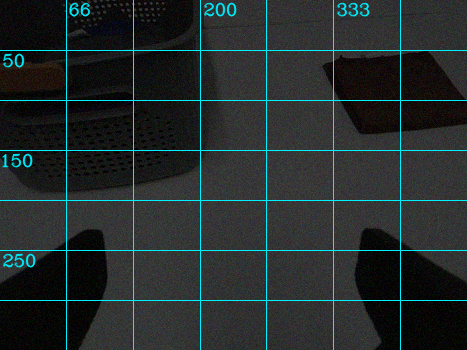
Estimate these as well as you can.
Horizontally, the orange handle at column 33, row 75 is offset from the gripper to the left.
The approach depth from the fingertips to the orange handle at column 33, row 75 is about 0.193 meters.
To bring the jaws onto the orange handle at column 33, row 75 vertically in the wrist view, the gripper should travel 0.032 meters up.
